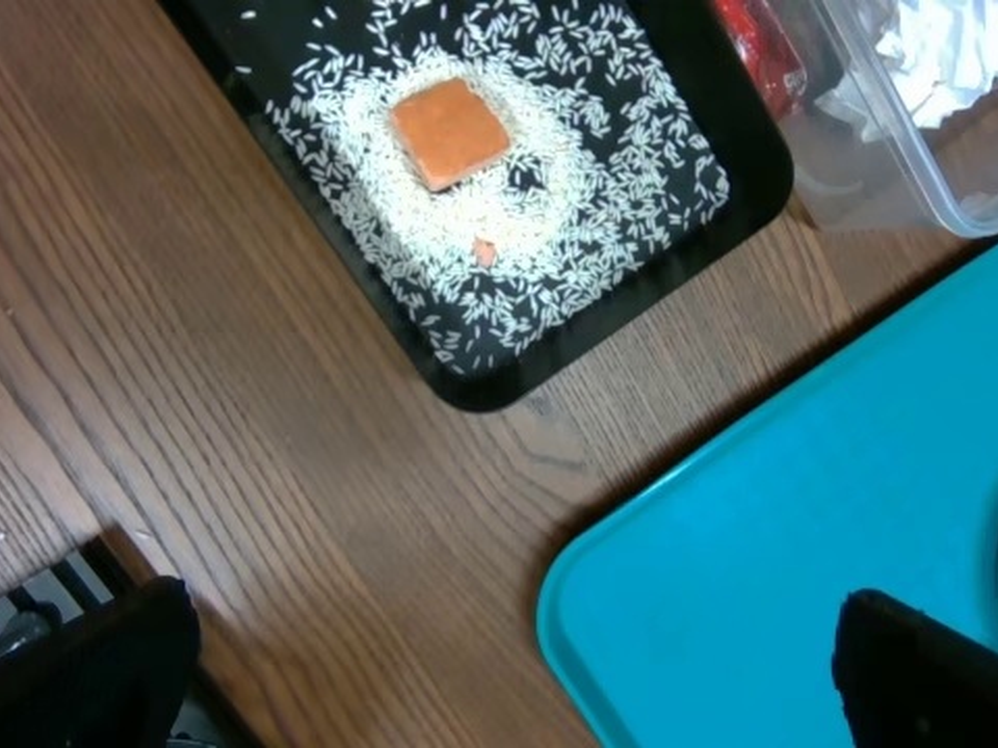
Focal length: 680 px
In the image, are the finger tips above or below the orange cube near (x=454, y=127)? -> Below.
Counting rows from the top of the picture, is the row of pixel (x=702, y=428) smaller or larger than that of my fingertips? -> Smaller.
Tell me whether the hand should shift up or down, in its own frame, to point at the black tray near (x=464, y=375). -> Down.
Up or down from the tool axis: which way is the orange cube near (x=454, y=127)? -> Up.
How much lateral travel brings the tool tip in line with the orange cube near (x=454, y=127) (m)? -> Left 0.027 meters.
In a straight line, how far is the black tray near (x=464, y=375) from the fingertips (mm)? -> 226 millimeters.
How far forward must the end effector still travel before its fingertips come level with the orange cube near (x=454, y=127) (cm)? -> 22.8 centimeters.
